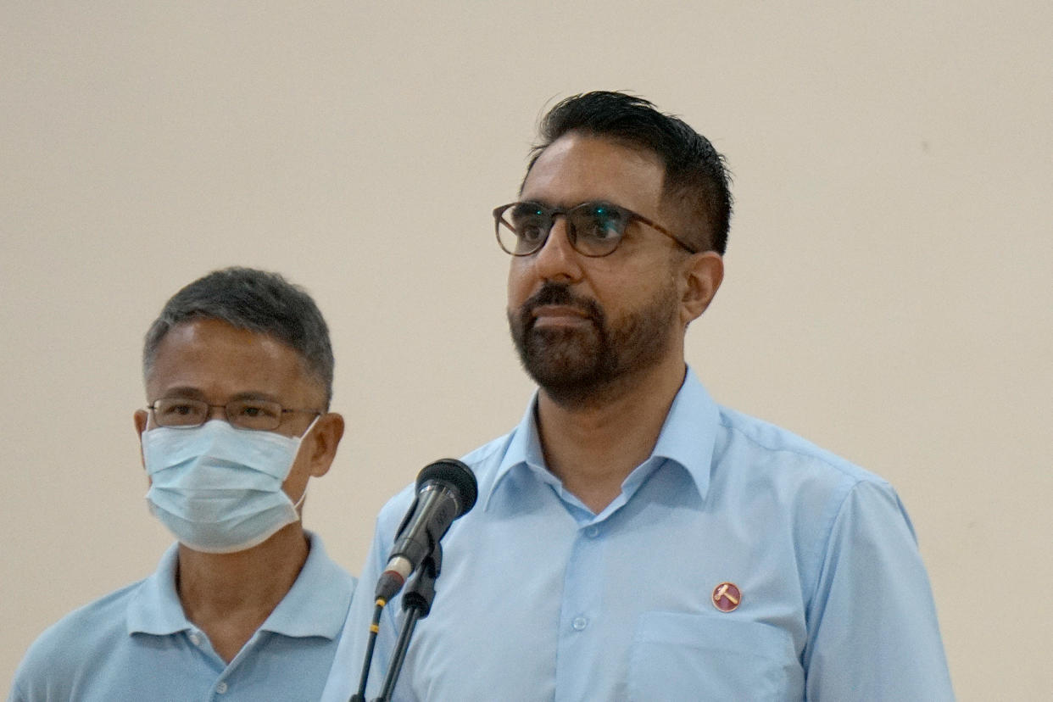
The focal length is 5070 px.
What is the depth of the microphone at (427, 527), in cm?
381.2
